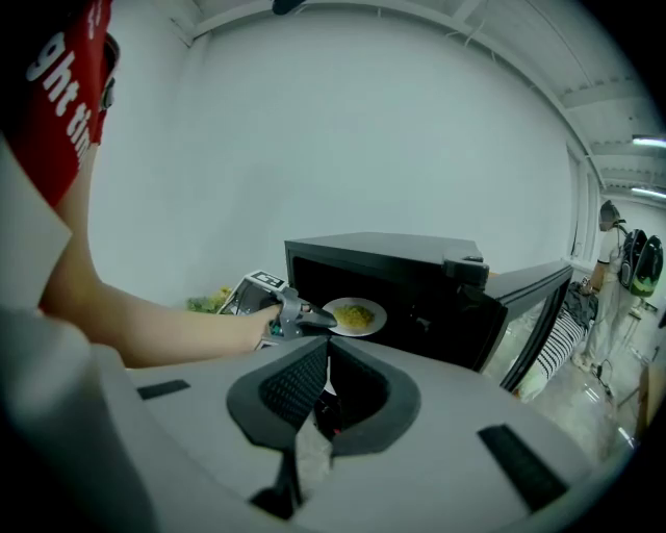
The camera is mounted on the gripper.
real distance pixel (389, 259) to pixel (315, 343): 5.6 inches
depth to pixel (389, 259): 7.7 inches
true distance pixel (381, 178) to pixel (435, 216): 14.5 inches
